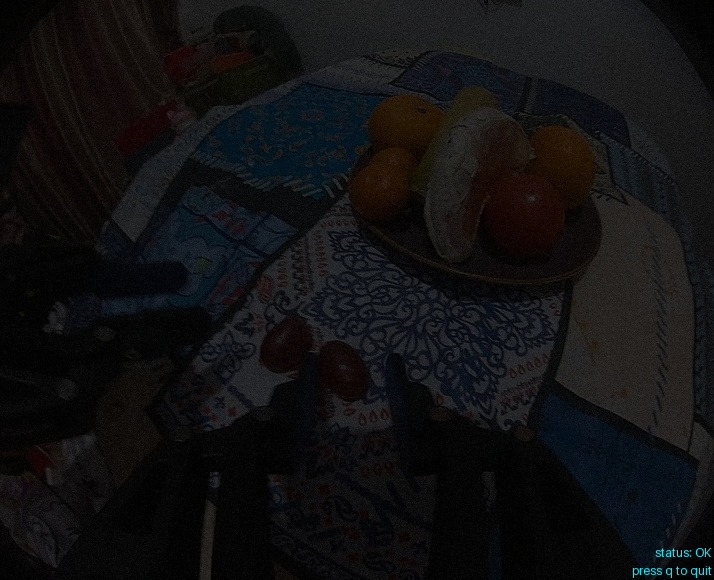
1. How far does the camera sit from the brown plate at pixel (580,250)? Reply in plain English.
The z-distance from the camera to the brown plate at pixel (580,250) is 123 millimetres.
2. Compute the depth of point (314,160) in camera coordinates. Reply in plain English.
Along the camera's viewing axis, point (314,160) is 213 millimetres out.
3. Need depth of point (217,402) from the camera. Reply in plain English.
The distance between the lens and point (217,402) is 121 millimetres.
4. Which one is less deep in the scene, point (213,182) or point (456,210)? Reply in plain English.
Checking point (213,182) against point (456,210), the one with less depth is point (456,210).
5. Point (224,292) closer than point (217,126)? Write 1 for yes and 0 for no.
1
